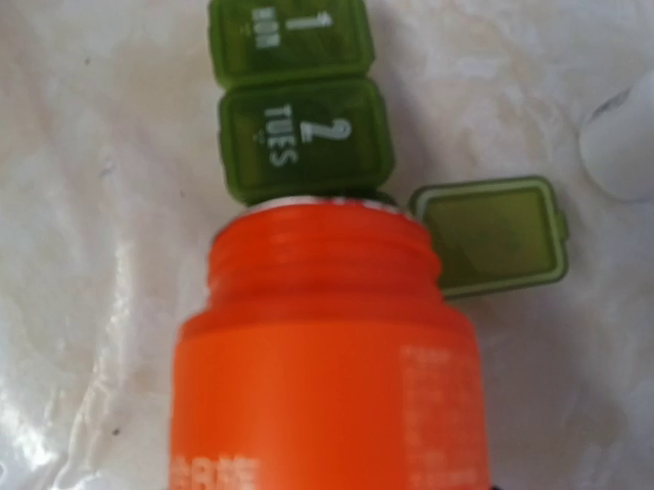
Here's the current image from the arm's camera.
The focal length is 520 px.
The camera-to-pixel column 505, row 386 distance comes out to 14.2 centimeters.
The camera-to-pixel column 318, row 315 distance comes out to 6.5 centimeters.
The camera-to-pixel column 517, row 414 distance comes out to 14.1 centimeters.
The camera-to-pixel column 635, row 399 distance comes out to 14.4 centimeters.
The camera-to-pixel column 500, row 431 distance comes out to 14.0 centimeters.
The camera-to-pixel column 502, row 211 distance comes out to 13.0 centimeters.
